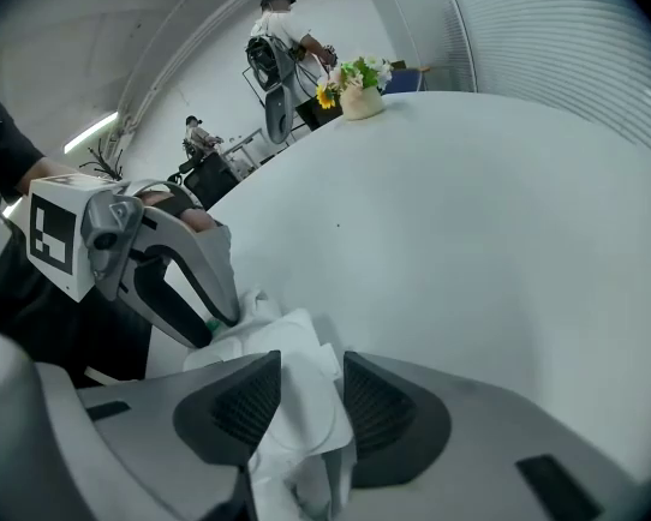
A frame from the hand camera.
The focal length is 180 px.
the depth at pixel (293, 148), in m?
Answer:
It's roughly 0.544 m from the lens.
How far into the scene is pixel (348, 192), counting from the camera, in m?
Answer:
0.245 m.
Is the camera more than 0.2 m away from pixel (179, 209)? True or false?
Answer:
False
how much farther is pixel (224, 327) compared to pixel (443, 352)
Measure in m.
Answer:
Pixel (224, 327) sits 0.044 m further back.
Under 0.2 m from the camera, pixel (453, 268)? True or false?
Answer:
True
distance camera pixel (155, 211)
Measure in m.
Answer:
The camera is 0.099 m from pixel (155, 211).
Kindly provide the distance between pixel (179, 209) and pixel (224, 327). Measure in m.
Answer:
The distance is about 0.110 m.
